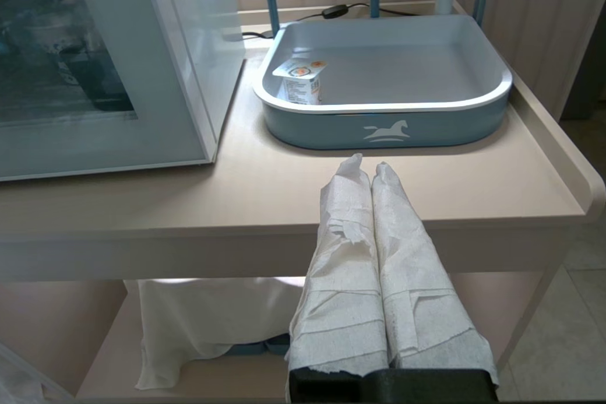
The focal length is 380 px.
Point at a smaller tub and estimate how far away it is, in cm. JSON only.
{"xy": [302, 82], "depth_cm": 50.8}
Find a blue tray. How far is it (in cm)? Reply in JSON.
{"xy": [393, 125], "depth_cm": 46.5}
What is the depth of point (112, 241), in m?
0.426
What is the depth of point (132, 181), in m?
0.467
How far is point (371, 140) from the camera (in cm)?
48.1
